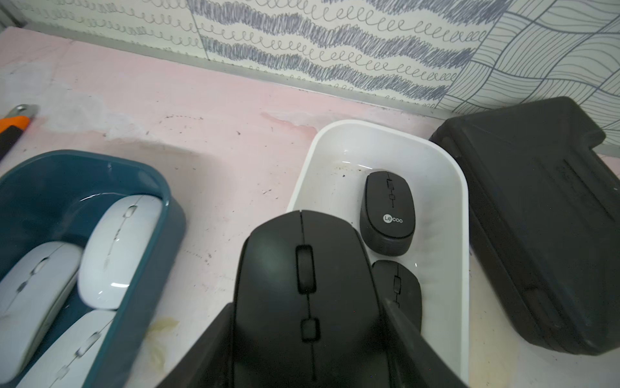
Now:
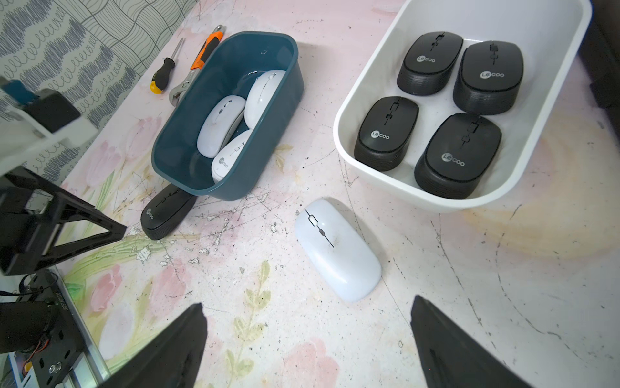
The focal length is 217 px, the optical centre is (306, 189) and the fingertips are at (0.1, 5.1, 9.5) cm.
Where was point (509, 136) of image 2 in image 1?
[428, 284]
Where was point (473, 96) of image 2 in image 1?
[382, 241]
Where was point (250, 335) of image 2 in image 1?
out of view
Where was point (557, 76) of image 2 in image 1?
[463, 237]
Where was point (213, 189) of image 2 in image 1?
out of view
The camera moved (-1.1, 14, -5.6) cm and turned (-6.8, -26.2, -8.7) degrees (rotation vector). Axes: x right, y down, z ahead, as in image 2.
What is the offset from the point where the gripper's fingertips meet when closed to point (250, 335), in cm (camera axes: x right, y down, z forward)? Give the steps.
Same point in image 1: out of view, so can't triangulate
Depth ≈ 25.1 cm
Right of the camera ≈ -6.5 cm
Down from the camera ≈ 15.7 cm
Offset = (right, down, depth) − fingertips = (-6.5, 15.7, 25.1) − (0.1, 5.1, 9.5) = (-6.6, 10.6, 15.6) cm
Between the fingers? no
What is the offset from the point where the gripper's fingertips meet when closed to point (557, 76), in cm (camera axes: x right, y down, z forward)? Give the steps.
Same point in image 1: (463, 237)
Lens distortion: small
With the camera's turn undone = (463, 237) rotated by (6.8, 26.2, 8.7) degrees = (683, 282)
Shift in y = 282 − 76 = 206 px
Pixels from centre = 282 − 189 = 93 px
Depth = (focal length × move down − pixels from centre × move ahead) ÷ shift = (217 × 14 − 93 × (-5.6)) ÷ 206 = (3038 − (-520.8)) ÷ 206 = 3558.8 ÷ 206 = 17.3 cm
Right of the camera ≈ 20.1 cm
Down from the camera ≈ -8.4 cm
Offset = (right, down, depth) − fingertips = (20.1, -8.4, 17.3) − (0.1, 5.1, 9.5) = (20.0, -13.5, 7.8) cm
Between the fingers? no
